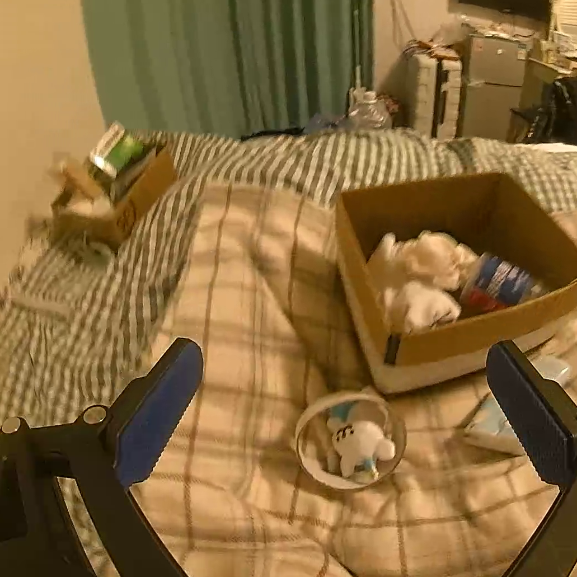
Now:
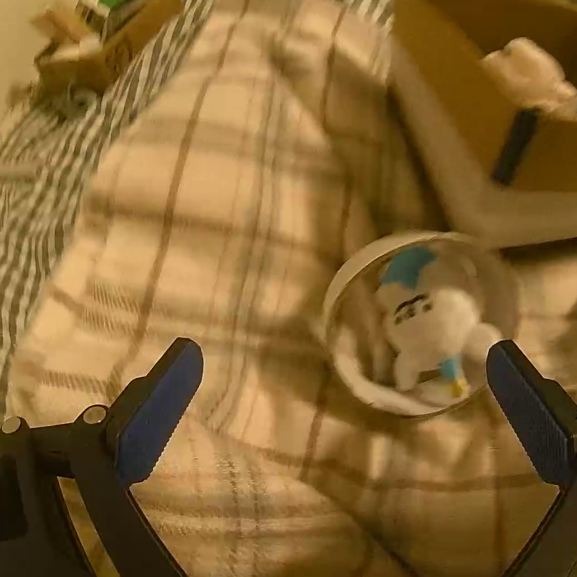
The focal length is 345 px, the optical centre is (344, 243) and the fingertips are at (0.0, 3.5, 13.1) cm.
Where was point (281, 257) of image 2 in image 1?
[269, 405]
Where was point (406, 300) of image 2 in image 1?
[341, 428]
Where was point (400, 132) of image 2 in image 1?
[343, 309]
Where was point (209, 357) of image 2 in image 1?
[232, 462]
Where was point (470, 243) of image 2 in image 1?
[373, 400]
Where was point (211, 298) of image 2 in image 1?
[231, 429]
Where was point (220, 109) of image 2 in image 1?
[223, 311]
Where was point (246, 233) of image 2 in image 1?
[248, 393]
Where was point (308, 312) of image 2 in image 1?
[287, 435]
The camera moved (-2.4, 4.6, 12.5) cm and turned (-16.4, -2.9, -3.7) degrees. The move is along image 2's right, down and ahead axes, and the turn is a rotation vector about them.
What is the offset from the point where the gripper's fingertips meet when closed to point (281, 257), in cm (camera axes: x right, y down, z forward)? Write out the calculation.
Same point in image 1: (269, 405)
Lens distortion: too large to triangulate
Depth by eye ≈ 16.9 cm
Right of the camera = (x − centre x) × depth / focal length = (281 − 344) × 16.9 / 345 = -3.1 cm
Down from the camera = (y − centre y) × depth / focal length = (257 − 243) × 16.9 / 345 = 0.7 cm
Offset = (right, down, depth) − fingertips = (-3.1, 0.7, 16.9) − (0.0, 3.5, 13.1) = (-3.1, -2.8, 3.8) cm
Between the fingers? no
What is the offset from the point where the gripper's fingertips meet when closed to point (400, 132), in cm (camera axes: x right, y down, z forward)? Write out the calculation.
Same point in image 1: (343, 309)
Lens distortion: too large to triangulate
Depth by eye ≈ 22.9 cm
Right of the camera ≈ 4.0 cm
Down from the camera ≈ -7.7 cm
Offset = (right, down, depth) − fingertips = (4.0, -7.7, 22.9) − (0.0, 3.5, 13.1) = (4.0, -11.2, 9.8) cm
Between the fingers? no
